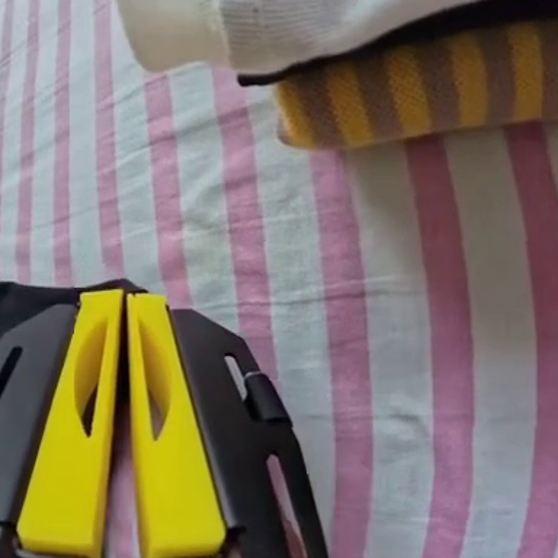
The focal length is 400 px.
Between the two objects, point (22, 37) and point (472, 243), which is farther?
point (22, 37)

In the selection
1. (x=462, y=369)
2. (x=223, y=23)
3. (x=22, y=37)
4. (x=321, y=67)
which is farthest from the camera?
(x=22, y=37)

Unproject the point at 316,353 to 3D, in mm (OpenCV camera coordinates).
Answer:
(17, 31, 176)

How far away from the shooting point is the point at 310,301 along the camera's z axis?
0.585ft

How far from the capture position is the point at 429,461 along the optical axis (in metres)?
0.156

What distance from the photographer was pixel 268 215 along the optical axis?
0.615 ft

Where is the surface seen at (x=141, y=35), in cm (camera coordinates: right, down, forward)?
(-2.9, -6.1, 8.7)

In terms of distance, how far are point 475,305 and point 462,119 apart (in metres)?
0.067

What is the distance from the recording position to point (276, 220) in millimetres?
186

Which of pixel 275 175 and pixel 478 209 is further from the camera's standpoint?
pixel 275 175

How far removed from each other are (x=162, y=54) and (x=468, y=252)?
0.130 m

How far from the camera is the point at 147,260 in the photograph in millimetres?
208

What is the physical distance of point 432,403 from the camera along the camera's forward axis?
0.519ft

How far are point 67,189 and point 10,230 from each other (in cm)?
6.8

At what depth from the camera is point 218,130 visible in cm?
19.8

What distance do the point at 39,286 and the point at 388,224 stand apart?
8.37 inches

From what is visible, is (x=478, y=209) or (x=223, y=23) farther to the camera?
(x=478, y=209)

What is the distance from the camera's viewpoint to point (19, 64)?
26.7cm

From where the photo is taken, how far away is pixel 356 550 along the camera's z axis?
0.159m

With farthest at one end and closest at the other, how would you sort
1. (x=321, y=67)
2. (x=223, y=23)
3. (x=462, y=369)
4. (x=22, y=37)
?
(x=22, y=37)
(x=462, y=369)
(x=321, y=67)
(x=223, y=23)

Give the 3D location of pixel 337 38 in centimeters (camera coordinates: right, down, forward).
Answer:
(1.7, -5.3, 8.6)

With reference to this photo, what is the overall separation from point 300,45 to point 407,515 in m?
0.170
